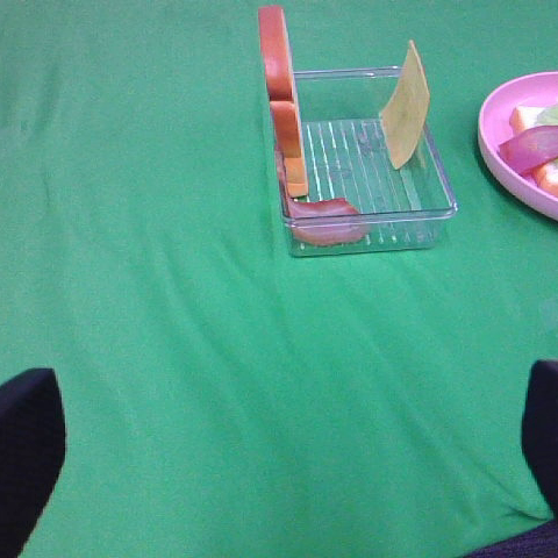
Hey, is the green cloth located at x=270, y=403 within 0.6m of your fingertips right now?
yes

